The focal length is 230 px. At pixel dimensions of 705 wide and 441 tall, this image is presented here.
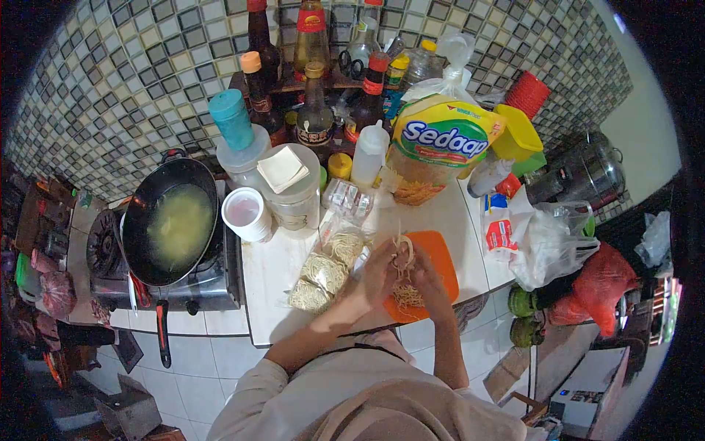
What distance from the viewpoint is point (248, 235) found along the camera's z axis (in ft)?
1.147

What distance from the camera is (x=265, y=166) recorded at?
272 mm

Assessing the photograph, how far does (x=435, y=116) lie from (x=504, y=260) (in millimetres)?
454

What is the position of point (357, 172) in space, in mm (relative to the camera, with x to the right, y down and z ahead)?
(29, -111, 452)

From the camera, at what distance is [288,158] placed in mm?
278

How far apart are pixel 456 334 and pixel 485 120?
0.364m

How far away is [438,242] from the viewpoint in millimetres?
437

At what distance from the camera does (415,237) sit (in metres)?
0.431

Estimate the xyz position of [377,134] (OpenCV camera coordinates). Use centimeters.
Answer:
(5.6, -15.4, 35.2)

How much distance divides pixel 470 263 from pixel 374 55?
0.509 metres

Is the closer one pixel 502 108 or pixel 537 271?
pixel 502 108

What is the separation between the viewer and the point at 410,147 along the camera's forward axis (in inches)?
14.16

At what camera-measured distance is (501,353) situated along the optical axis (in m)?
1.244

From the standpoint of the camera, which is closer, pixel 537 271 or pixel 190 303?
pixel 537 271

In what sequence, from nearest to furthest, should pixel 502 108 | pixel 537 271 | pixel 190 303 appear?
1. pixel 502 108
2. pixel 537 271
3. pixel 190 303

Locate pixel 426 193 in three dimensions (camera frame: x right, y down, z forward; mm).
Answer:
(178, -73, 459)

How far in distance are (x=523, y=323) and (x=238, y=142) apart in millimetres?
2033

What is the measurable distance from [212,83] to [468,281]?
0.789 m

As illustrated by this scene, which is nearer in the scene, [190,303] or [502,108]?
[502,108]

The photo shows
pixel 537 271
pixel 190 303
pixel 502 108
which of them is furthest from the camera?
pixel 190 303

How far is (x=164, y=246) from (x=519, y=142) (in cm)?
90.3

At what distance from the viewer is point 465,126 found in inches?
12.16

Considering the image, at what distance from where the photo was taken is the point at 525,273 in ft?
1.525
